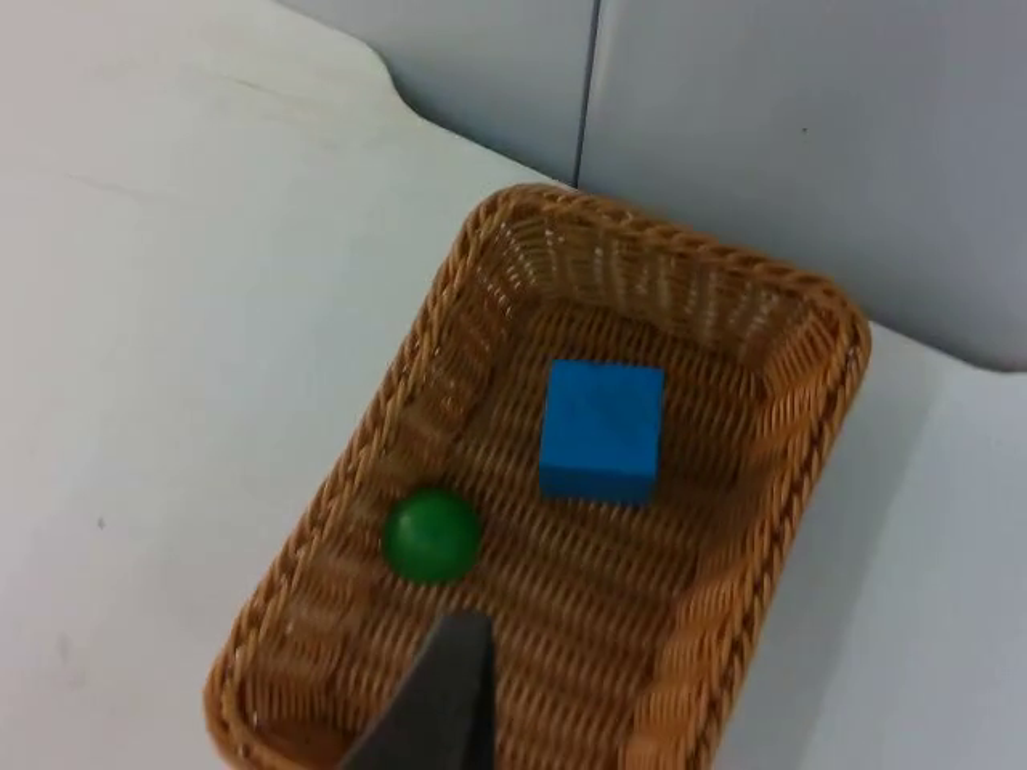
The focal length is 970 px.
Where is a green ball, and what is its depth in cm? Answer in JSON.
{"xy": [434, 530], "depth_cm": 41.7}
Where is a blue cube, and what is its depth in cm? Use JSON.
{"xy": [600, 424], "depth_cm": 41.3}
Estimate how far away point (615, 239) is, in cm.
45.9
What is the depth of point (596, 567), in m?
0.449
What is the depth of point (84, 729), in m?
0.434
